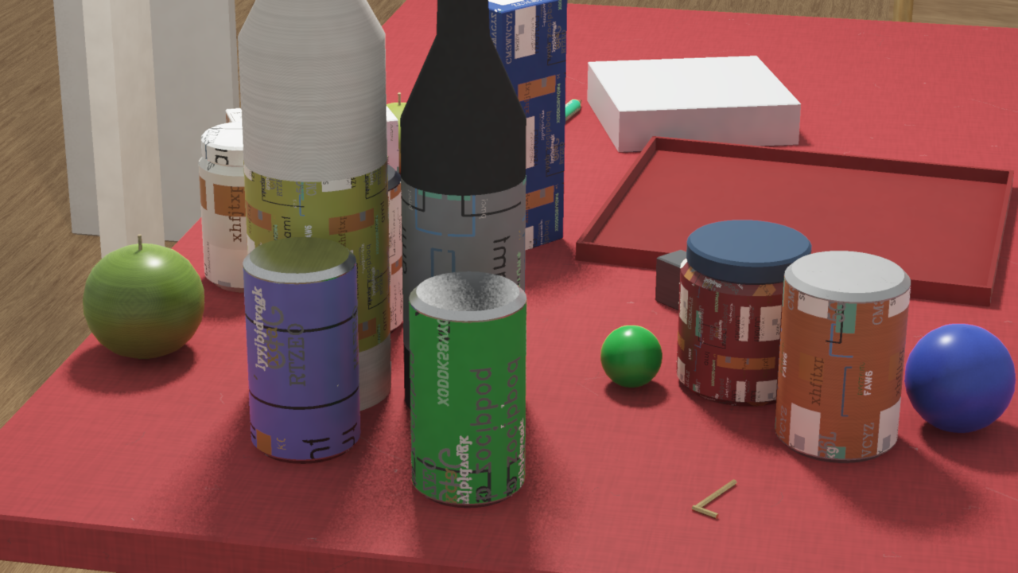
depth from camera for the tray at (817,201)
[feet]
5.4 feet
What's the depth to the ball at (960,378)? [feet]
4.0 feet
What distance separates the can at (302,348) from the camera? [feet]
3.9 feet
